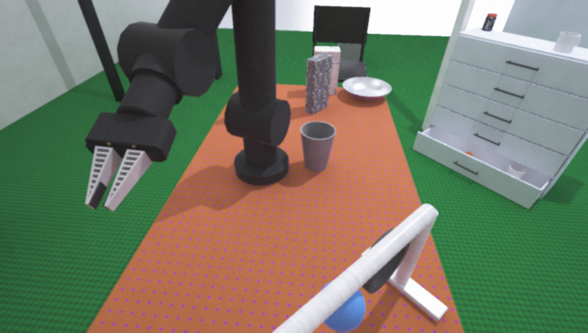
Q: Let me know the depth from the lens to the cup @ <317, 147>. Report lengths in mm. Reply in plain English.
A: The distance between the lens and the cup @ <317, 147> is 730 millimeters.
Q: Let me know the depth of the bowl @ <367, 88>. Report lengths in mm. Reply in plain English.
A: The distance between the lens and the bowl @ <367, 88> is 1201 millimeters.
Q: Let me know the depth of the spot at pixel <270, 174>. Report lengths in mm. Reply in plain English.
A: The distance between the lens and the spot at pixel <270, 174> is 726 millimeters.
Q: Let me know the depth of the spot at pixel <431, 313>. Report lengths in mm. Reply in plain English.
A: The distance between the lens and the spot at pixel <431, 313> is 486 millimeters.
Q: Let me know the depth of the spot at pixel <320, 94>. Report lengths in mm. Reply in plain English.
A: The distance between the lens and the spot at pixel <320, 94> is 1013 millimeters.
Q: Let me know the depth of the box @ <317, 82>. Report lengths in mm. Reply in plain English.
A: The distance between the lens and the box @ <317, 82> is 976 millimeters.
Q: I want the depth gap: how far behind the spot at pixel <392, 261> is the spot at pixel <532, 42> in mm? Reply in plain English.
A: The depth offset of the spot at pixel <532, 42> relative to the spot at pixel <392, 261> is 1212 millimeters.
